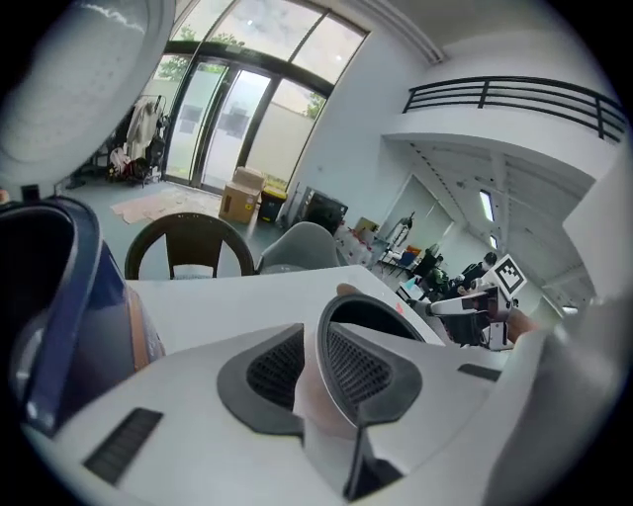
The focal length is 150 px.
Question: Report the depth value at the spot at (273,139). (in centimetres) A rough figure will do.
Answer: It's 250cm away.

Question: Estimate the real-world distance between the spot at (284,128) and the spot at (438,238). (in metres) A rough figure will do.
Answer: About 6.08m, straight-line.

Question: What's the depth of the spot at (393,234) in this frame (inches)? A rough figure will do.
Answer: 152in or so.

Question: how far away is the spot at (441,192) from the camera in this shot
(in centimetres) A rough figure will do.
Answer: I'd estimate 365cm.

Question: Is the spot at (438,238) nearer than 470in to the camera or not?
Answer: yes

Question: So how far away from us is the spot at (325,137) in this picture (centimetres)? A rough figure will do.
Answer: 247cm from the camera.

